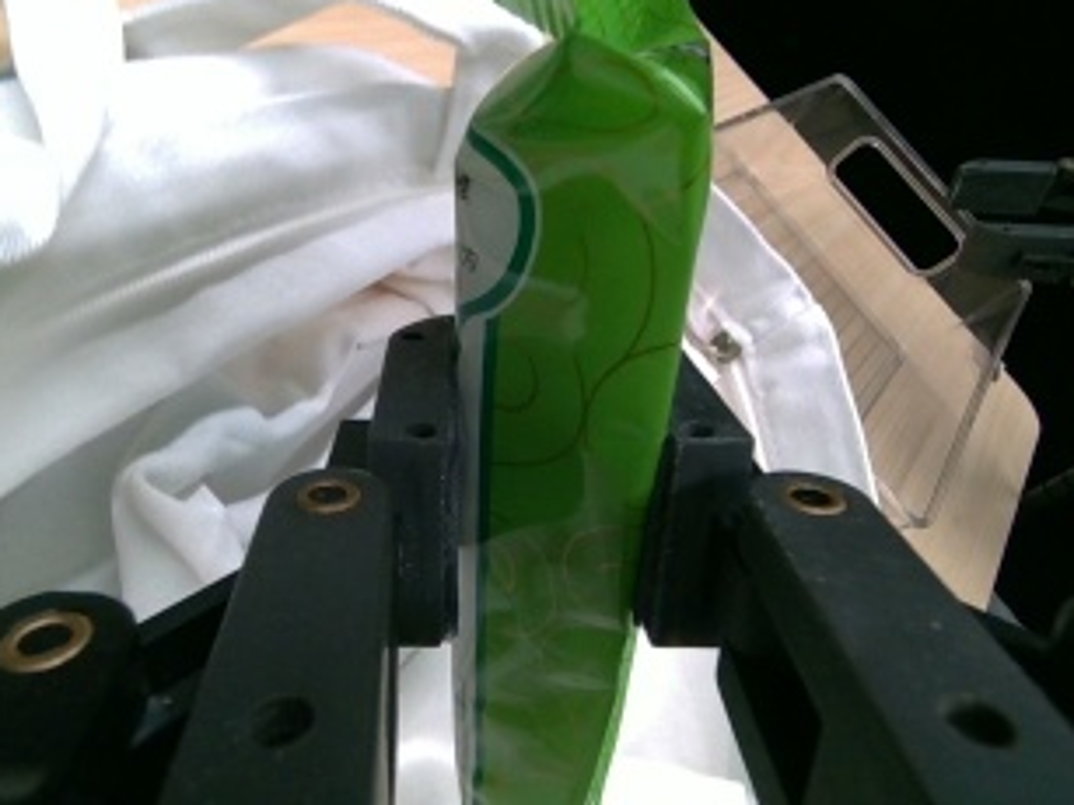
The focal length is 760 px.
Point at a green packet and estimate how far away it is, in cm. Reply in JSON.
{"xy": [585, 152], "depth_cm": 6.9}
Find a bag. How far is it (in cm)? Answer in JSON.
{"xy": [92, 257], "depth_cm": 15.2}
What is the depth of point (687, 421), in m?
0.086
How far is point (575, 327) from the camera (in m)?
0.076
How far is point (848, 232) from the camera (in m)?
0.487
